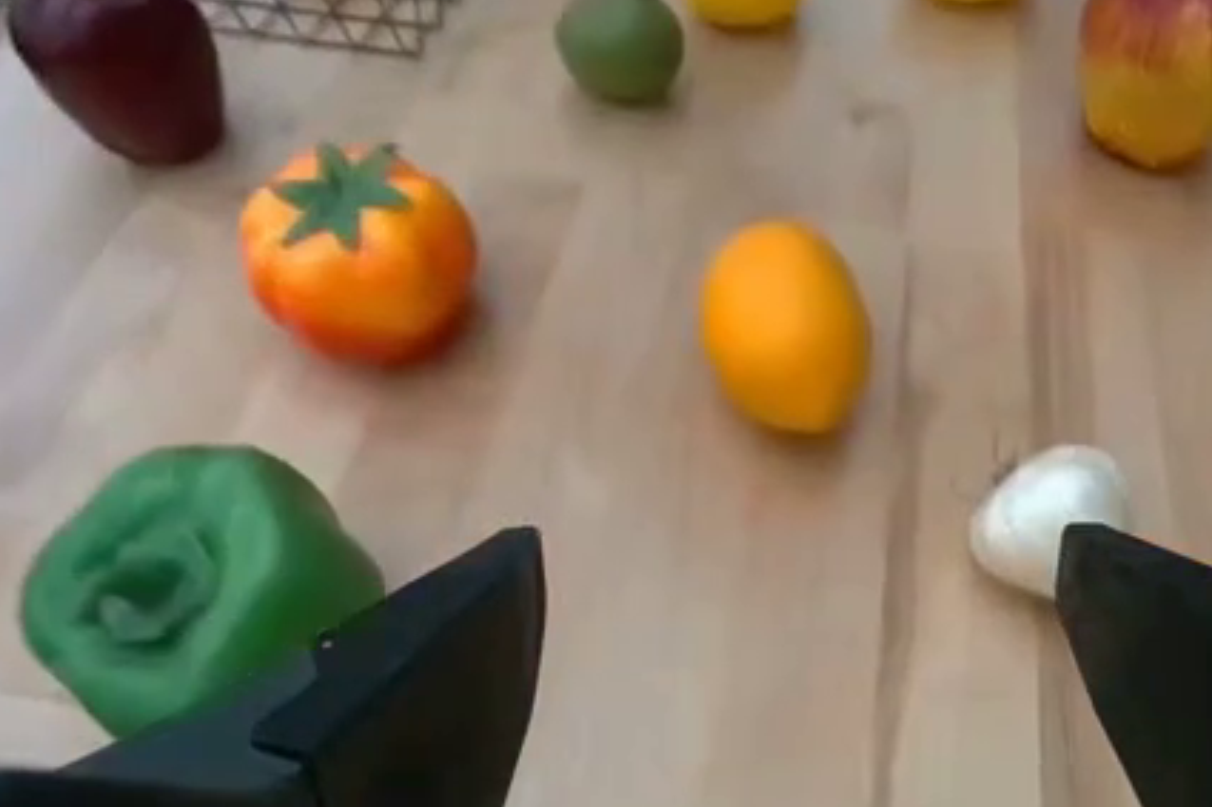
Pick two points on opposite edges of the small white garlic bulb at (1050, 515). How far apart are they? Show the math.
True size ≈ 5.0 cm
Edge pixels: (990, 574), (1111, 458)
Size in the image = √((1111 - 990)² + (574 - 458)²) = 168 px
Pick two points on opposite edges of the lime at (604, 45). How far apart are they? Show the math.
True size ≈ 5.7 cm
Edge pixels: (557, 45), (682, 45)
Size in the image = 682 - 557 = 125 px
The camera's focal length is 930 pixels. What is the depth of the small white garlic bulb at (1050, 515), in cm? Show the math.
Distance from the camera = focal length · true size / size in the image = 930 · 5.0 / 168 = 27.7 cm
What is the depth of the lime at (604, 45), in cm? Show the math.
Distance from the camera = focal length · true size / size in the image = 930 · 5.7 / 125 = 42.4 cm
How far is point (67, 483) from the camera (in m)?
0.32
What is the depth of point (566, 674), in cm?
27.8
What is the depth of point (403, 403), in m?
0.34
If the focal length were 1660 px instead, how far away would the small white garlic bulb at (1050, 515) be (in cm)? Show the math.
Distance from the camera = focal length · true size / size in the image = 1660 · 5.0 / 168 = 49.4 cm
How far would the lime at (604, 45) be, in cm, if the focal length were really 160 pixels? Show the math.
Distance from the camera = focal length · true size / size in the image = 160 · 5.7 / 125 = 7.3 cm
